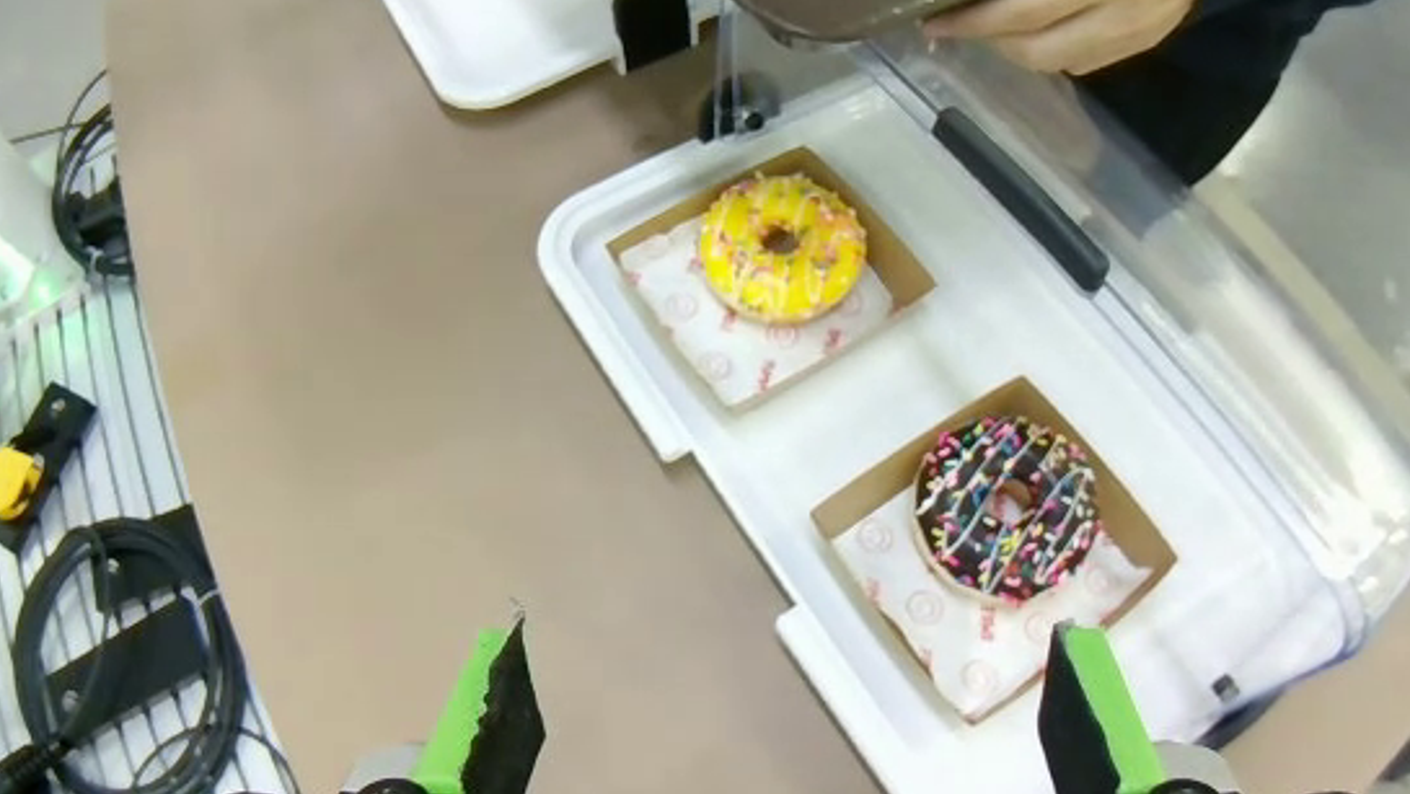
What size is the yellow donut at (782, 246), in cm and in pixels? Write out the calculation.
Real size ~ 9.4 cm
Edges: (699, 249), (865, 249)
Size in the image = 865 - 699 = 166 px
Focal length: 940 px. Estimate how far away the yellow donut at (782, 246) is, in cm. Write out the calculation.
Depth = focal length * real size / size in the image = 940 * 9.4 / 166 = 53.2 cm
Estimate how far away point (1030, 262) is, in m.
0.56
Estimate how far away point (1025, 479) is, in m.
0.45
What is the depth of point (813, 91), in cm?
58.9
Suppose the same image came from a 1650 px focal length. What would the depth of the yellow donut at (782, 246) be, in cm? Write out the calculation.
Depth = focal length * real size / size in the image = 1650 * 9.4 / 166 = 93.4 cm
